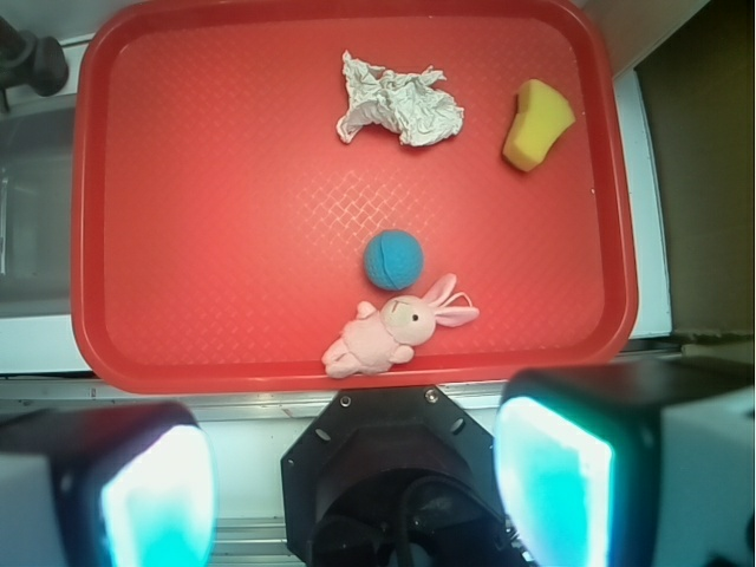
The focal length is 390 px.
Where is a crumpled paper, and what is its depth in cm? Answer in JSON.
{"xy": [395, 105], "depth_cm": 26.5}
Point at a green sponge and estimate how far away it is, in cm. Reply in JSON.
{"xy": [536, 124], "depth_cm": 26.7}
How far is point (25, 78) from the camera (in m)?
0.27
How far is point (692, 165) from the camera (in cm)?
26.9
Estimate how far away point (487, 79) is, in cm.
29.6
